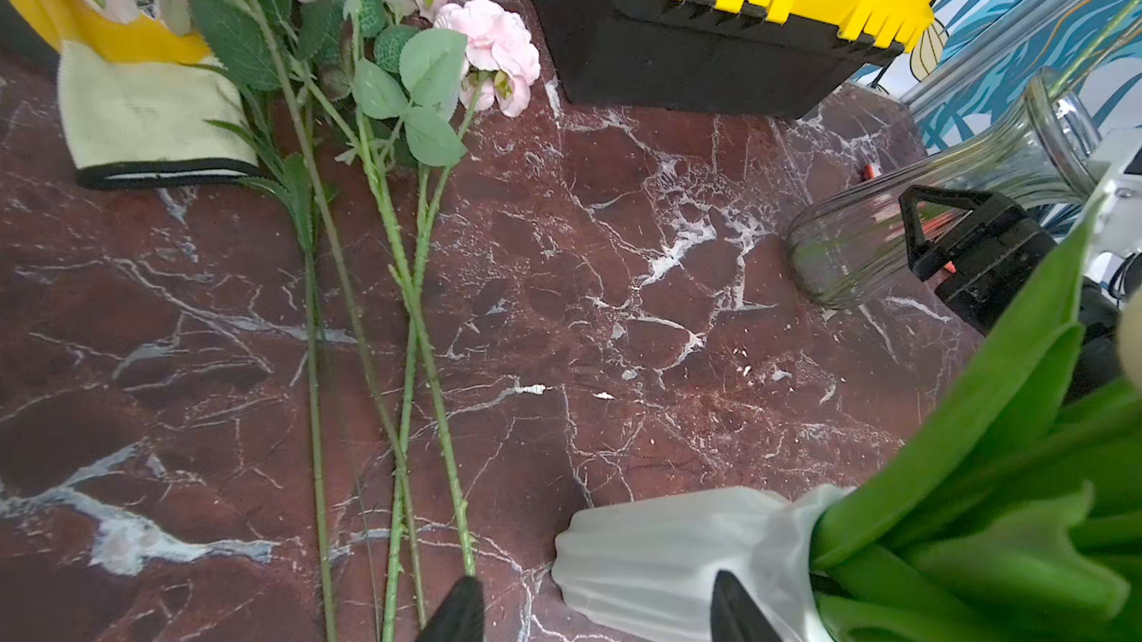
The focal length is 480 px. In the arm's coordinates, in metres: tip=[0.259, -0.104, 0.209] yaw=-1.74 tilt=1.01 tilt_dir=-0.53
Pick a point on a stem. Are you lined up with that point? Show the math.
Stem: pixel (313, 317)
Where the gripper would land if lowered straight down: (415, 574)
Error right in the picture ≈ -0.073 m
Error up in the picture ≈ 0.121 m
Picture right, in the arm's axes = (cos(yaw), sin(yaw)) = (cos(-1.74), sin(-1.74)) = (-0.168, -0.986)
Picture up, in the arm's axes = (-sin(yaw), cos(yaw)) = (0.986, -0.168)
Move = error right × picture right + error up × picture up = -0.073 × (-0.168, -0.986) + 0.121 × (0.986, -0.168) = (0.132, 0.052) m
Target = tip + move = (0.259, -0.104) + (0.132, 0.052) = (0.391, -0.052) m
Length of the move = √(0.132² + 0.052²) = 0.142 m
Lined up (within 0.02 m)? 0.142 ≥ 0.02, so no
